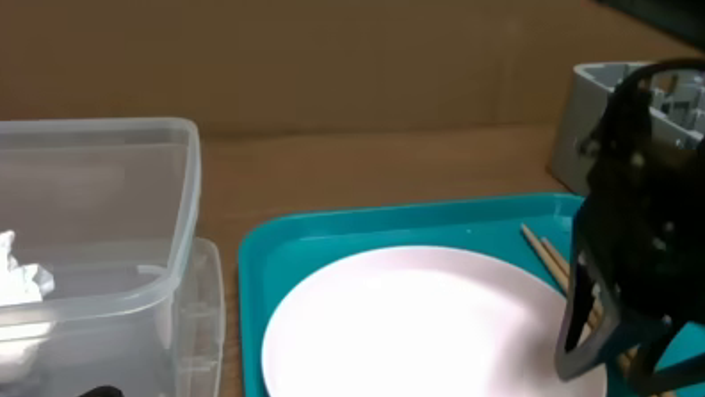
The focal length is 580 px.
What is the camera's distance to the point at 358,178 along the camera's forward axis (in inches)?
21.21

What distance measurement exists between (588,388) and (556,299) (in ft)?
0.216

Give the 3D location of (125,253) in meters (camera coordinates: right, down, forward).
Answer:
(-0.151, 0.037, 0.405)

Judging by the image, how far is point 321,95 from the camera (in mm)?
607

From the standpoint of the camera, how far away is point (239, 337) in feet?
1.153

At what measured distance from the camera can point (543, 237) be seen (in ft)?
1.464

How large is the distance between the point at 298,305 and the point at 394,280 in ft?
0.228

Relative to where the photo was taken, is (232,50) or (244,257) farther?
(232,50)

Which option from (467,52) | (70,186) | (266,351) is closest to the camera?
(266,351)

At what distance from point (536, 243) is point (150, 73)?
0.390 metres

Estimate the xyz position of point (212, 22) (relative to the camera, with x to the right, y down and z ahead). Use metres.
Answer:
(-0.128, -0.164, 0.557)

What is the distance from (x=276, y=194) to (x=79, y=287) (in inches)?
6.89

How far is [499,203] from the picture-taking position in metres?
0.472

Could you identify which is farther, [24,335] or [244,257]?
[244,257]

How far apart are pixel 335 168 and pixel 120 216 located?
0.216 meters

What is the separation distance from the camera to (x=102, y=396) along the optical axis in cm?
9.1

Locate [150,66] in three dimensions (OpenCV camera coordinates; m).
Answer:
(-0.188, -0.124, 0.568)

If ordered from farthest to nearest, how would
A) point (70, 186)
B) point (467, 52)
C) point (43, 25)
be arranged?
point (467, 52), point (43, 25), point (70, 186)

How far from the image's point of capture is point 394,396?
30.5 centimetres

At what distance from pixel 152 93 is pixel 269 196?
17.2 centimetres

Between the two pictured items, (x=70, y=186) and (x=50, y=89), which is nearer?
(x=70, y=186)

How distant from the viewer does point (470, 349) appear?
0.335 m

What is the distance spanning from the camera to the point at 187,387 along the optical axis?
312 millimetres
